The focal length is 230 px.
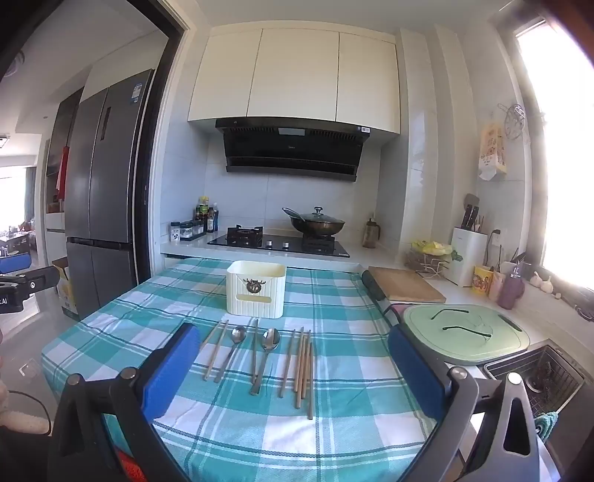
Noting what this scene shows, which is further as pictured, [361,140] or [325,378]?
[361,140]

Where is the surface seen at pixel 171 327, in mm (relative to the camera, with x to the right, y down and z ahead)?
(-306, 178, 496)

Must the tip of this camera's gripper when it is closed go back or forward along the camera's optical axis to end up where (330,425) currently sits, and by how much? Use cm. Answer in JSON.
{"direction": "forward", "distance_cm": 15.2}

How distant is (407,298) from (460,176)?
2.368 ft

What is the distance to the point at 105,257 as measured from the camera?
3.430 ft

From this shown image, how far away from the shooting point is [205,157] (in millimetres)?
1463

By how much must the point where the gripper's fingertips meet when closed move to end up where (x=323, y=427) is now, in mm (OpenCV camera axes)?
(45, 226, 147)

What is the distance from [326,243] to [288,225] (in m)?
0.424

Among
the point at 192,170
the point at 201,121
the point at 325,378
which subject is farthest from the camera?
the point at 192,170

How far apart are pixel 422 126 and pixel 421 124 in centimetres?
1.6

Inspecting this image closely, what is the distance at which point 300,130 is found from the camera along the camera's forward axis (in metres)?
1.165

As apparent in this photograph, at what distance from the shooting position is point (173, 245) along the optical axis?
107.4 cm

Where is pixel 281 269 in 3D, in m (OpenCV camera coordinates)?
(-0.035, 0.040, 0.682)

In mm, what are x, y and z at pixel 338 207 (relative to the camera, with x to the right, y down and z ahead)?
(316, -342, 1544)

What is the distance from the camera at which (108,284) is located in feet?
3.564

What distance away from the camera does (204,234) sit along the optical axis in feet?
4.512

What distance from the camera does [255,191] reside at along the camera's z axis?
154.3 cm

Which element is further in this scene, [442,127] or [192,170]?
[192,170]

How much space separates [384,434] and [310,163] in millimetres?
1413

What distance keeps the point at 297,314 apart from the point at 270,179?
1136 millimetres

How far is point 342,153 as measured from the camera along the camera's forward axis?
4.240 feet

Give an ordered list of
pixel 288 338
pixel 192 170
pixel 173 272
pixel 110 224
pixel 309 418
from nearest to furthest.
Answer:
1. pixel 309 418
2. pixel 288 338
3. pixel 173 272
4. pixel 110 224
5. pixel 192 170

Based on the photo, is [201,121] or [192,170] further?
[192,170]

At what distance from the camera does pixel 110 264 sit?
3.449 feet

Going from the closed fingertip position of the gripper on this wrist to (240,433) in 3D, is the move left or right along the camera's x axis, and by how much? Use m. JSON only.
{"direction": "left", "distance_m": 0.078}

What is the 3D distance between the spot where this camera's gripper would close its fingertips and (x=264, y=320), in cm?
49.6

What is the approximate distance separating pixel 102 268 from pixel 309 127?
1514 mm
